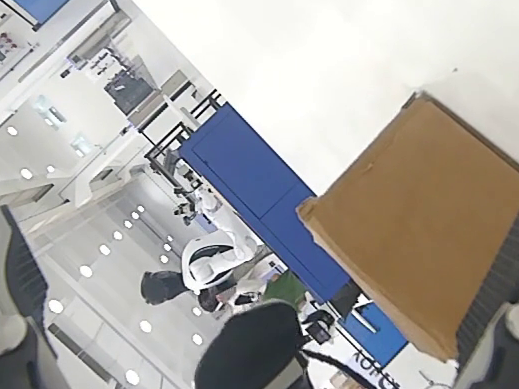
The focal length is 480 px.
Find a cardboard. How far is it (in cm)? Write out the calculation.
Position in the image: (419, 215)
Endpoints: (366, 292), (507, 156)
Apparent span = sqrt((507 - 366)^2 + (292 - 156)^2) = 196 px
Physical span: about 8.5 cm
Depth = focal length * physical span / apparent span = 480 * 8.5 / 196 = 20.8 cm
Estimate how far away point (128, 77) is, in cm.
619.2
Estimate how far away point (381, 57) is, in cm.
23.9
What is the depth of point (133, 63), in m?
6.160
